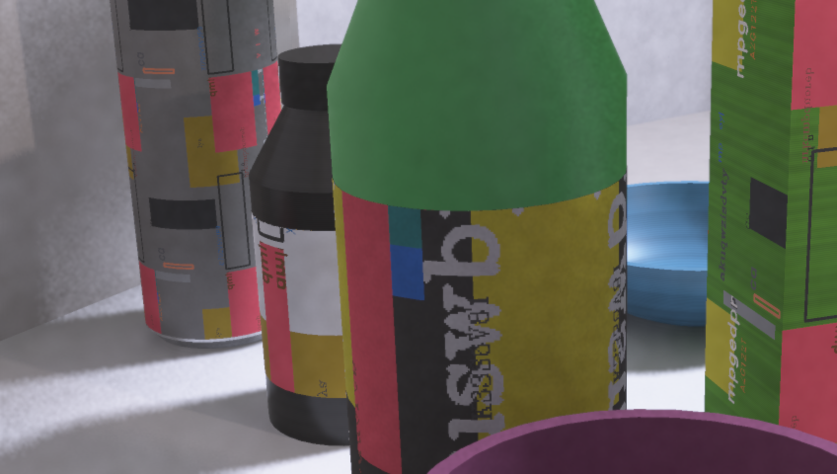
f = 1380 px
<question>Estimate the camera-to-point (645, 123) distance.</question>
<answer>~3.833 metres.</answer>
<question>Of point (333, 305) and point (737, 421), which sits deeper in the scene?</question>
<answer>Point (333, 305).</answer>
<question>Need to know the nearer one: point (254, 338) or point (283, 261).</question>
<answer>Point (283, 261).</answer>
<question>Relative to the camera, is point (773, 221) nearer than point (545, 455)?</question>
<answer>No.</answer>
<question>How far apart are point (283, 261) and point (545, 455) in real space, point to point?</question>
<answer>~0.176 metres.</answer>
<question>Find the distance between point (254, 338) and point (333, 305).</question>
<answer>~0.096 metres.</answer>
